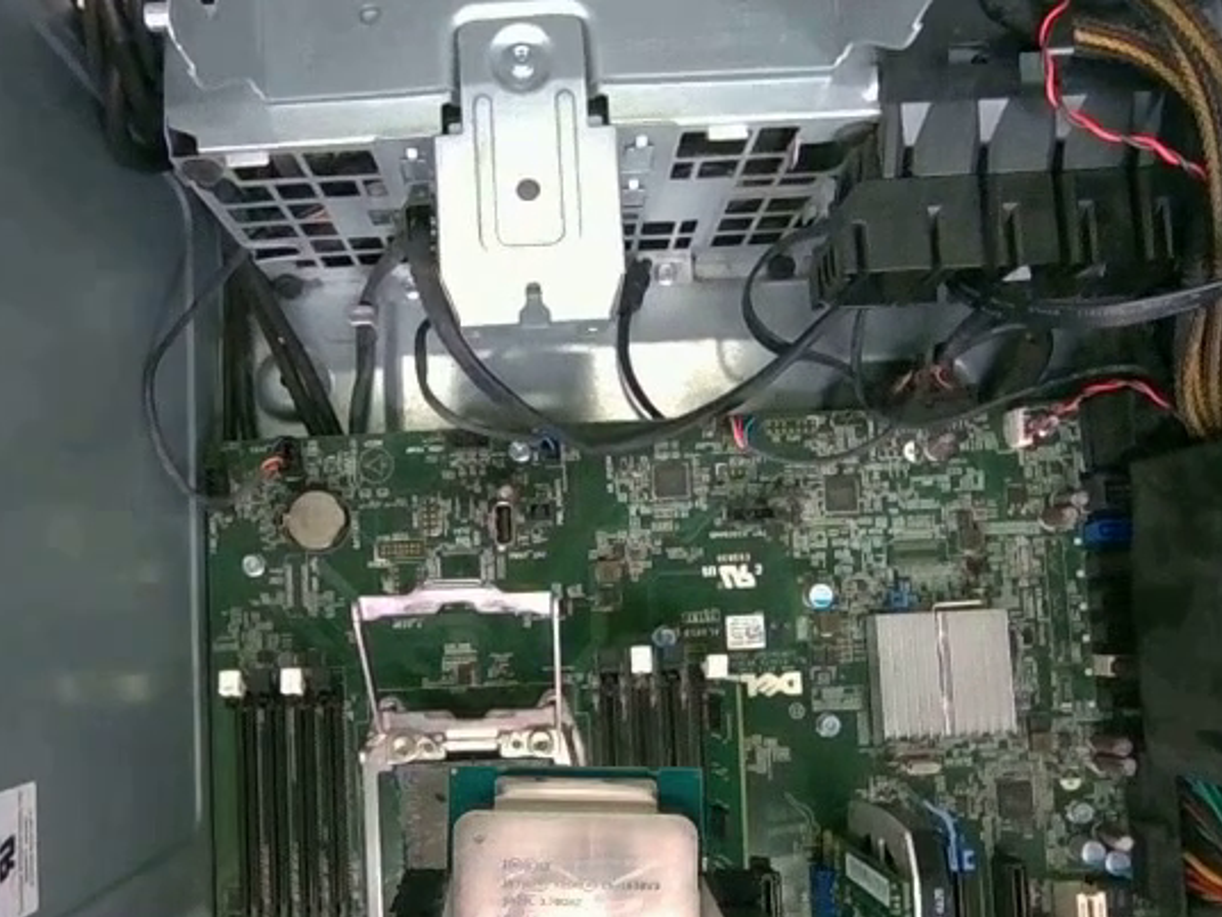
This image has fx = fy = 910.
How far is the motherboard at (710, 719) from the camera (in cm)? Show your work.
Actual size ≈ 29.9 cm
Edge pixels: (215, 703), (1108, 732)
Size in pixels = √((1108 - 215)² + (732 - 703)²) = 893 px
Distance from the camera = focal length × actual size / size in pixels = 910 × 29.9 / 893 = 30.5 cm
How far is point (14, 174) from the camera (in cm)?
20.5
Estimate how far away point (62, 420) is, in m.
0.227
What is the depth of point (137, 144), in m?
0.263
